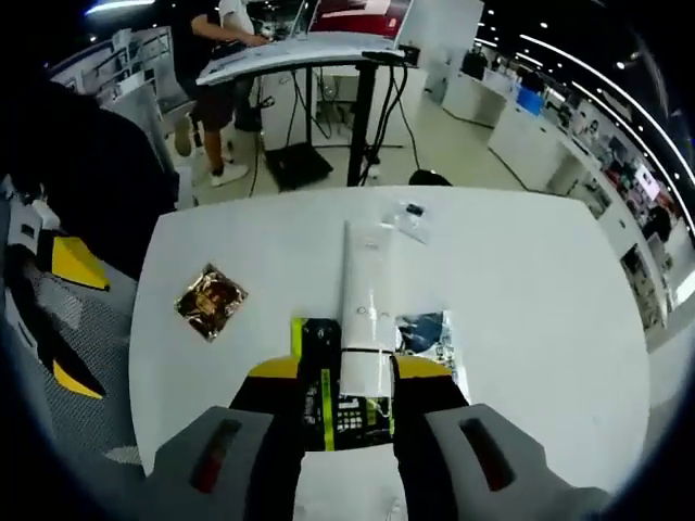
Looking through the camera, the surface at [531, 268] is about 27 centimeters away.
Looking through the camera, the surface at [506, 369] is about 19 centimeters away.
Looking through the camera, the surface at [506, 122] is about 185 centimeters away.
